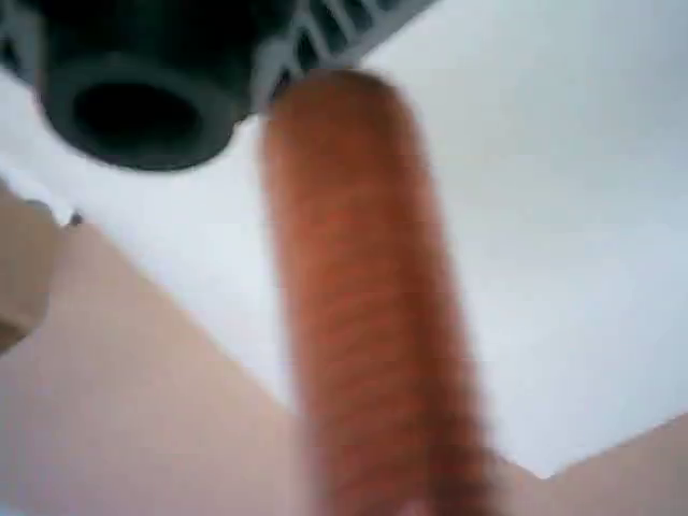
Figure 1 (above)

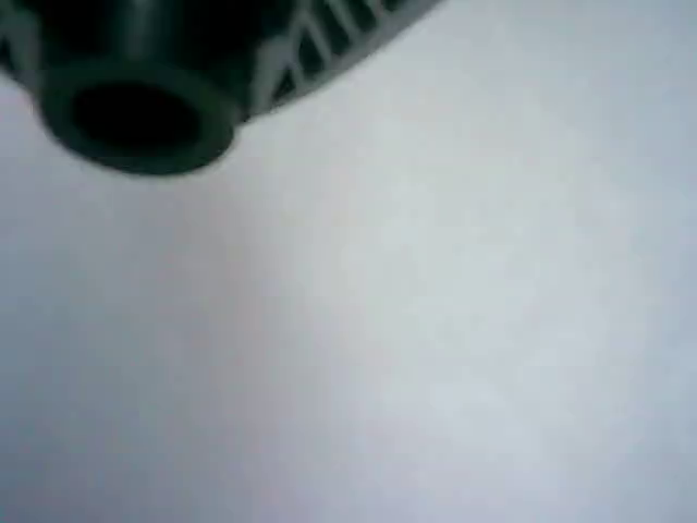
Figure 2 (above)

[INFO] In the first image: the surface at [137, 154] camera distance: 3.0 inches.
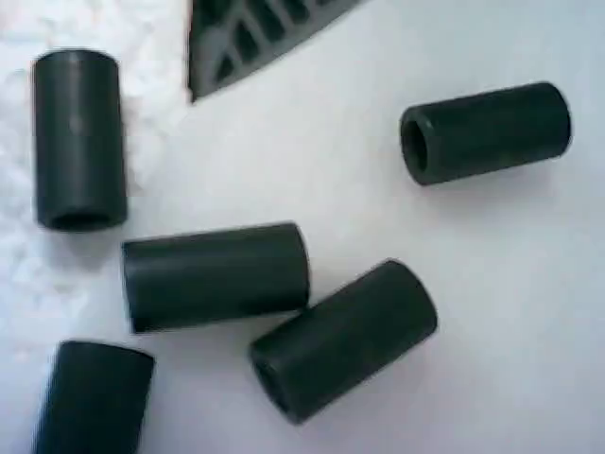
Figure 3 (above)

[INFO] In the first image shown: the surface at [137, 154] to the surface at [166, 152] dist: 0.2 inches.
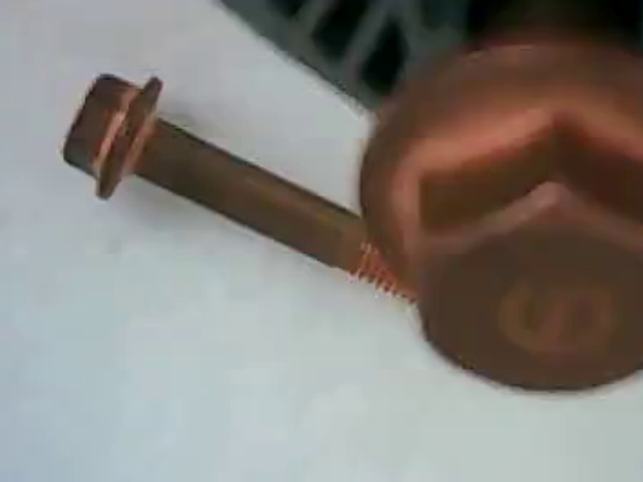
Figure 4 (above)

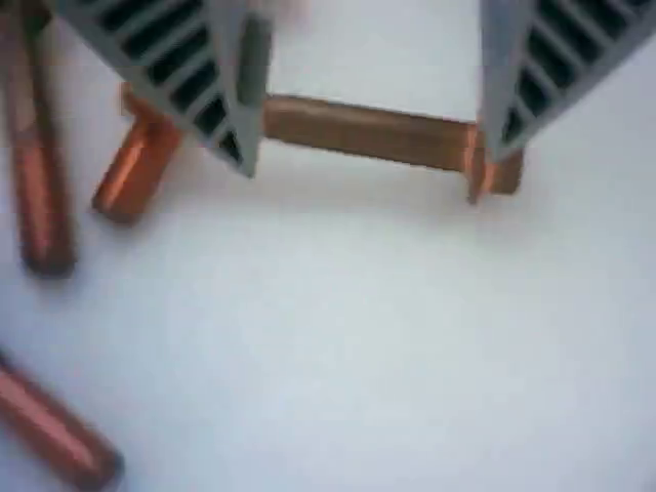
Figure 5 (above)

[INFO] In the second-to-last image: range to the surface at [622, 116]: 2.7 inches.
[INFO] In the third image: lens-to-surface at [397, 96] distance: 7.9 inches.
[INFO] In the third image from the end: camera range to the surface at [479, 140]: 6.7 inches.
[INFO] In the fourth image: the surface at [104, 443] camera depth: 11.3 inches.
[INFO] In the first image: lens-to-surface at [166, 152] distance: 3.0 inches.
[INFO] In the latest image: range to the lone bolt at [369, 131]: 5.8 inches.
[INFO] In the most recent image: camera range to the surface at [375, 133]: 5.8 inches.
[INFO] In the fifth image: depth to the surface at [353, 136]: 5.8 inches.
